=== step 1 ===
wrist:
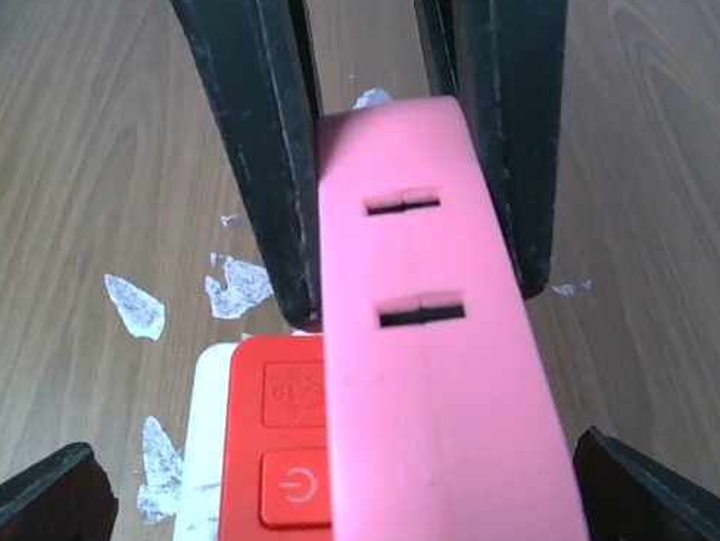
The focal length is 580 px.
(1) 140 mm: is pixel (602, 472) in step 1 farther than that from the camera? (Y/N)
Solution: N
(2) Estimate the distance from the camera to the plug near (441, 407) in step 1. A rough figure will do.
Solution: Close to 43 mm.
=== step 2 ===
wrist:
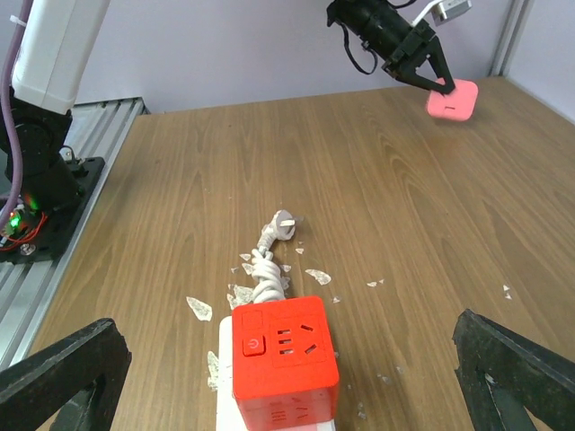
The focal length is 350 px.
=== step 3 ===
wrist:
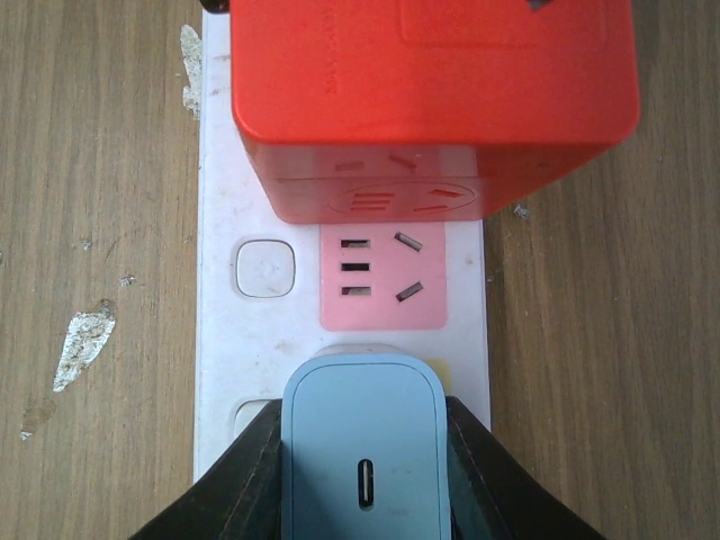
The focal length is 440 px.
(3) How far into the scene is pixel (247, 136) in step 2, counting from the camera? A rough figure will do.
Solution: That's 561 mm.
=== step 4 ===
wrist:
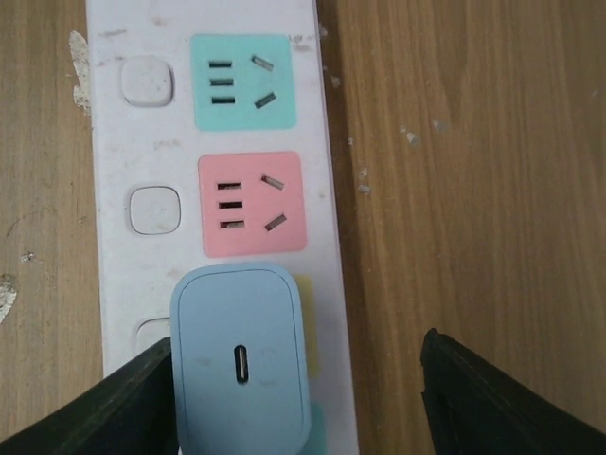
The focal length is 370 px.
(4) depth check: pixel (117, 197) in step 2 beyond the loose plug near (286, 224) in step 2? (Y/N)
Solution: Y
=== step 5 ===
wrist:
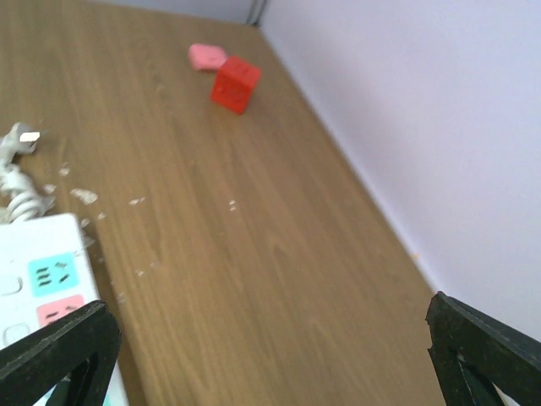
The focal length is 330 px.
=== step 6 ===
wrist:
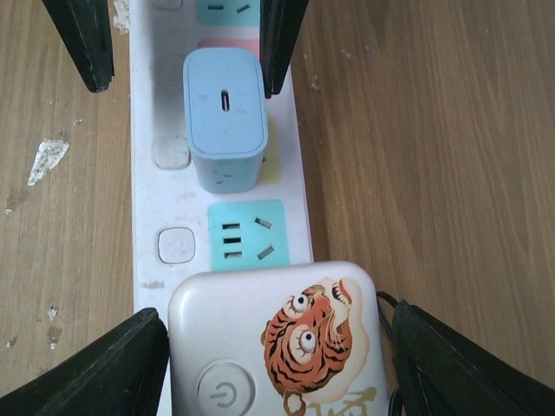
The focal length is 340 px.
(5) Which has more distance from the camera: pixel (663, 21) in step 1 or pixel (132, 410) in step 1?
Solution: Pixel (663, 21) in step 1.
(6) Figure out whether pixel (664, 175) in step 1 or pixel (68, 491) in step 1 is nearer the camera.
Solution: Pixel (68, 491) in step 1 is closest.
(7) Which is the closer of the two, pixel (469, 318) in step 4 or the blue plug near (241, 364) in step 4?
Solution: The blue plug near (241, 364) in step 4, by the look of it.
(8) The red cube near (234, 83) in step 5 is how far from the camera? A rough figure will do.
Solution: Close to 518 mm.
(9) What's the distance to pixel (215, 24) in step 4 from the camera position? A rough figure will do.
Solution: Roughly 124 mm.
